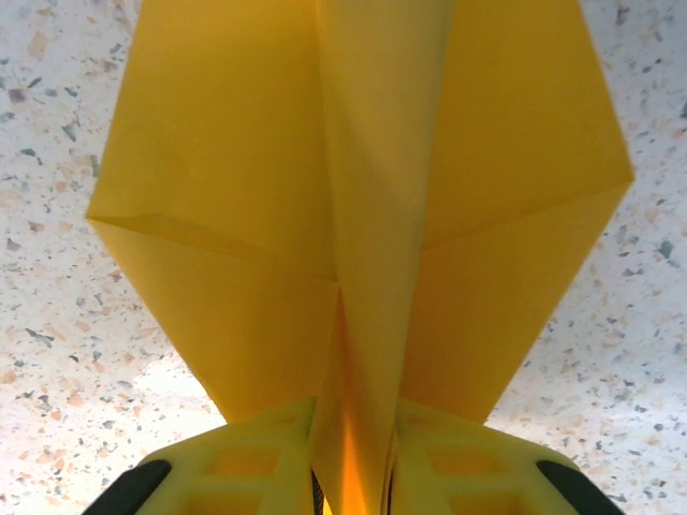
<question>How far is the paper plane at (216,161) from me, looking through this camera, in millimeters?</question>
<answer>about 92 mm</answer>
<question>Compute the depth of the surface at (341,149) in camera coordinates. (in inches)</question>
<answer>about 4 in</answer>
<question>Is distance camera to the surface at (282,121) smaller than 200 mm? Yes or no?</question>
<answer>yes</answer>
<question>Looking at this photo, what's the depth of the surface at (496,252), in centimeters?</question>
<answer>about 9 cm</answer>
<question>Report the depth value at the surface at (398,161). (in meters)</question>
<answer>about 0.09 m</answer>
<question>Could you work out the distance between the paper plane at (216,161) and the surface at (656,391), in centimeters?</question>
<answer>about 12 cm</answer>
